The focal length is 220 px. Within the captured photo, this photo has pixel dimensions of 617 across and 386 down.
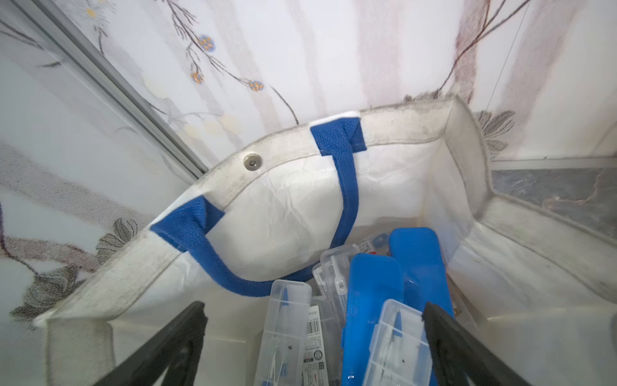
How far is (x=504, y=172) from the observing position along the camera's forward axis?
33.6 cm

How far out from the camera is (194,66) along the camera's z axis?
0.34 meters

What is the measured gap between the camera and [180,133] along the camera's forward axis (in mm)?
470

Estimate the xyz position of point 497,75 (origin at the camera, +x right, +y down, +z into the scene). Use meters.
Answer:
(0.240, -0.141, 0.282)

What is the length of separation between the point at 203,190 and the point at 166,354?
0.11 m

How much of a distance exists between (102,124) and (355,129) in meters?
0.45

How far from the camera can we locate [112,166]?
15.14 inches

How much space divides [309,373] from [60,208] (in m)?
0.41

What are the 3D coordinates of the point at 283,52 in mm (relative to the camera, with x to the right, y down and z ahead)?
(-43, -184, 307)

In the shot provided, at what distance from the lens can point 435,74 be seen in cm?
29.3

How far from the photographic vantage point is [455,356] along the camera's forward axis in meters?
0.07

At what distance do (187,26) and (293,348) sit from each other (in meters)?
0.40

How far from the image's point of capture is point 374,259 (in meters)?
0.21

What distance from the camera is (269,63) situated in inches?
12.65

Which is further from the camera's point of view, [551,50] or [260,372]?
[551,50]

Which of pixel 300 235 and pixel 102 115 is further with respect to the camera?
pixel 102 115

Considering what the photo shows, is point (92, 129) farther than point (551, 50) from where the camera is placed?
Yes
